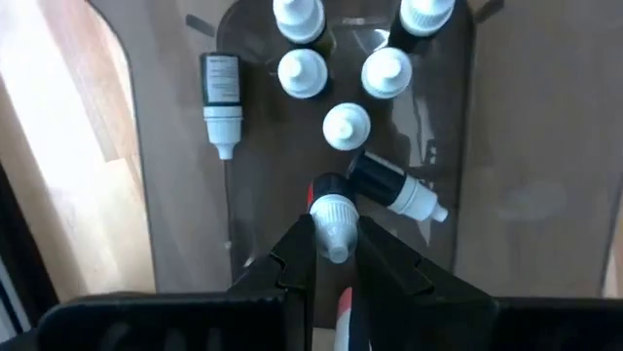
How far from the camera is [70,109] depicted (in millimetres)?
179

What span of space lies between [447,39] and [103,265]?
0.233m

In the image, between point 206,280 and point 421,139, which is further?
point 206,280

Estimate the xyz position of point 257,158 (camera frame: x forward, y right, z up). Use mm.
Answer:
(167, -30, 11)

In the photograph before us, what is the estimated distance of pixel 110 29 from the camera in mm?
166

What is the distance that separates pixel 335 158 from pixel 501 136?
79 millimetres

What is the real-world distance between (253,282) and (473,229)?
0.132 meters

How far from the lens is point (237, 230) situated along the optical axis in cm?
17.7

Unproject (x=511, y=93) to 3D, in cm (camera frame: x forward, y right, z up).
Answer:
(14.3, 9.0, 3.9)

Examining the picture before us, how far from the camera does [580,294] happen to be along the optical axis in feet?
0.510

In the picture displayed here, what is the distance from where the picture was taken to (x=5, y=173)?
19.4 cm

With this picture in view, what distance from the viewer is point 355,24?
14.7 cm

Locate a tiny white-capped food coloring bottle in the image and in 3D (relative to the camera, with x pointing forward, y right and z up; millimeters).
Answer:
[334, 219], at (100, 6, -13)

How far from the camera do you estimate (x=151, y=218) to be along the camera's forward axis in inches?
7.27

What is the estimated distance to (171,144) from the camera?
0.569 ft

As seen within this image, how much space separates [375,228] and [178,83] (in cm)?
13.3
